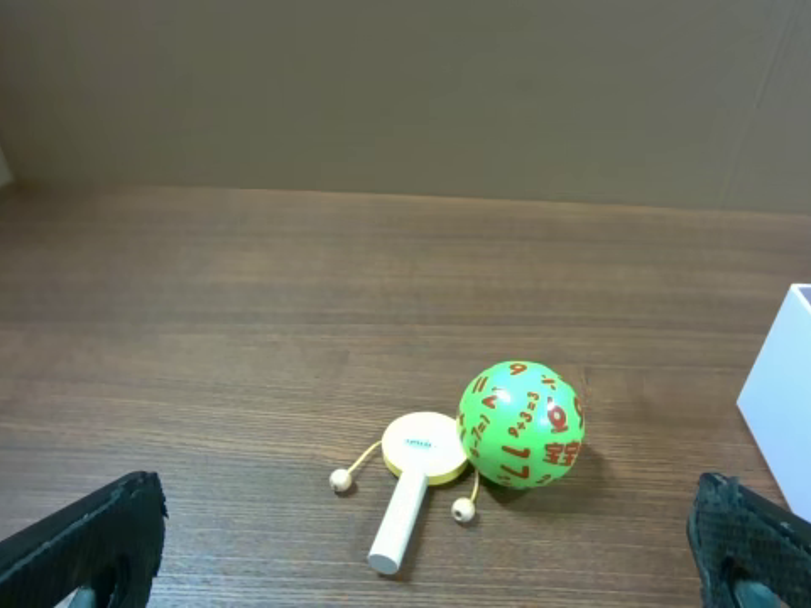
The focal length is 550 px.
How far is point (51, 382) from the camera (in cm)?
36.4
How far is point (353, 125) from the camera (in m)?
0.590
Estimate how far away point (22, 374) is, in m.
0.370
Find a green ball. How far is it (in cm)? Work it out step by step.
Position in the image: (521, 412)
Opposite edges: (457, 424), (583, 424)
Size in the image = 583 − 457 = 126 px
Actual size ≈ 6.3 cm
Depth = focal length × actual size ÷ size in the image = 550 × 6.3 ÷ 126 = 27.5 cm
